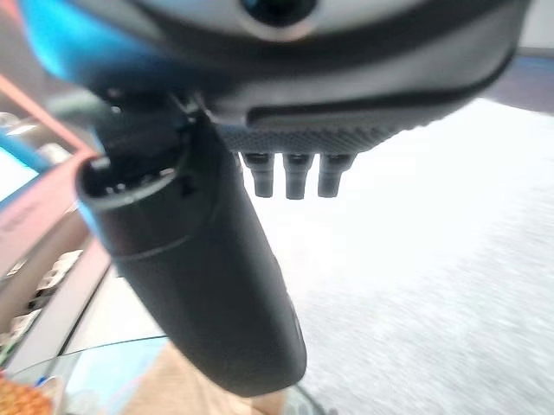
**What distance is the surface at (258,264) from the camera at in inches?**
3 inches

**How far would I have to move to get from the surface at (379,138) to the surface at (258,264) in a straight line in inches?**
2 inches

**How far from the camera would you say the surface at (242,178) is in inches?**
3 inches

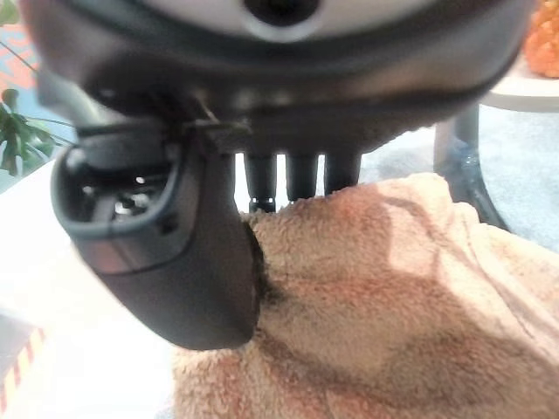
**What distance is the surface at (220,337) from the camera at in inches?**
3 inches

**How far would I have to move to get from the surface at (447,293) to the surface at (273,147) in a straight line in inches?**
3 inches

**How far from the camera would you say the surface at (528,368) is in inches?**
3 inches

